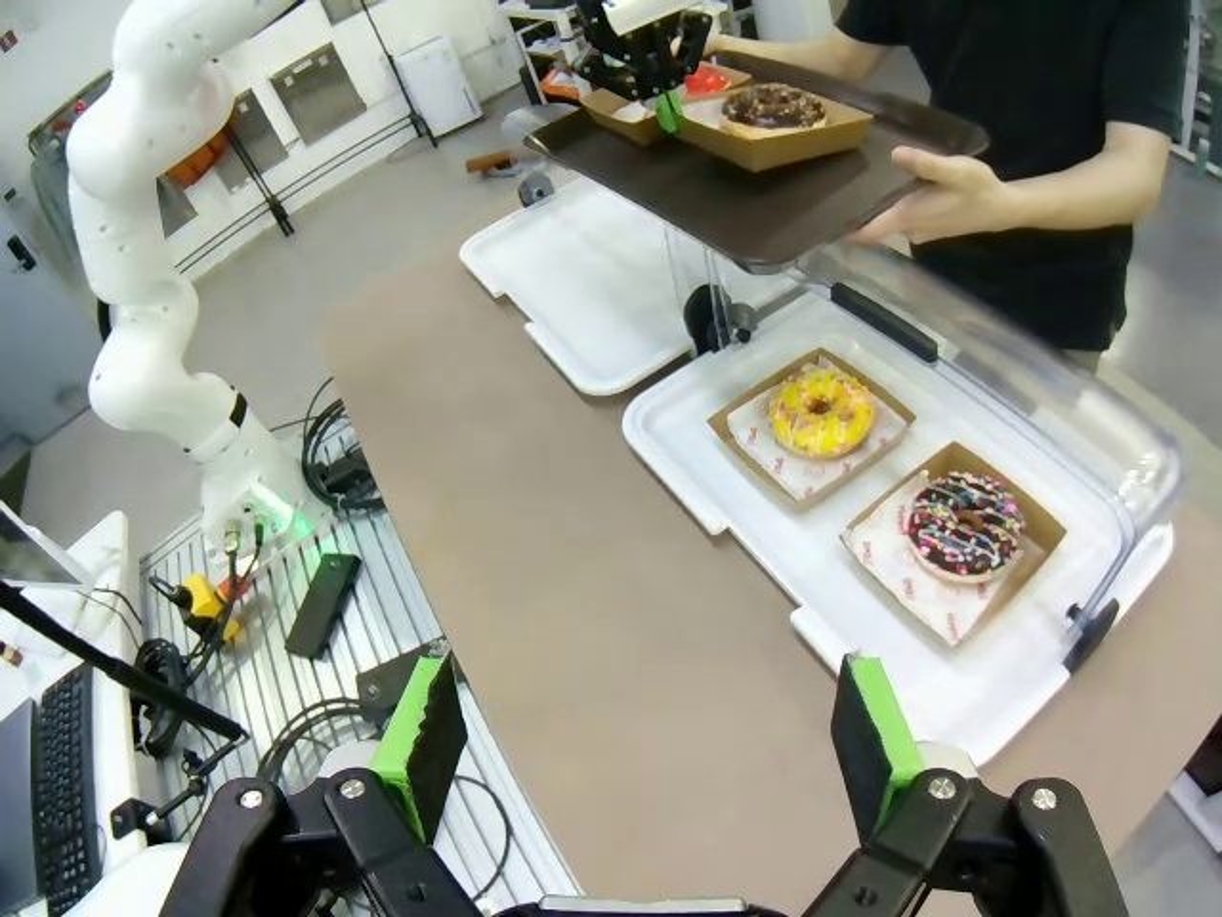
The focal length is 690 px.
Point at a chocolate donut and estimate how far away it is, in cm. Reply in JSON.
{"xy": [965, 520], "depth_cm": 48.5}
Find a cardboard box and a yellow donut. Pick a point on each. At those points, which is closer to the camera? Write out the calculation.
Cardboard box: pixel (760, 153), depth ≈ 49.2 cm
Yellow donut: pixel (821, 411), depth ≈ 60.3 cm
Compare the depths: 49.2 < 60.3
Answer: cardboard box
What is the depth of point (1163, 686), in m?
0.389
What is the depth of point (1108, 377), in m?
1.548
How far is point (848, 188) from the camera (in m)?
0.474
